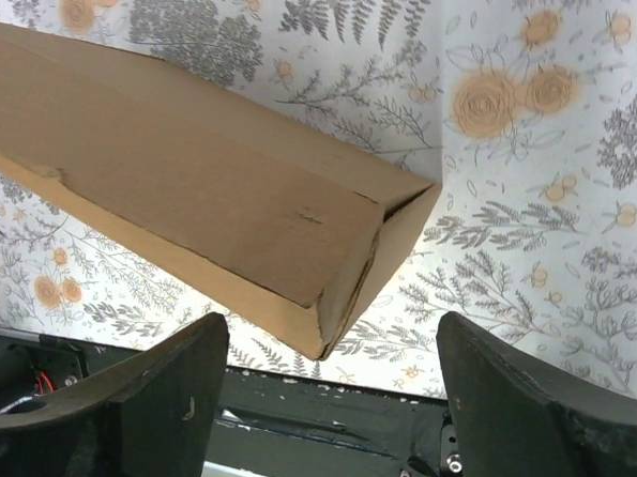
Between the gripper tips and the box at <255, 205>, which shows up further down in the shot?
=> The gripper tips
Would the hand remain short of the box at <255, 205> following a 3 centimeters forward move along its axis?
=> Yes
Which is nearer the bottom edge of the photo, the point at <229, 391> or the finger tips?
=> The point at <229, 391>
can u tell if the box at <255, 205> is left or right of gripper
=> Left
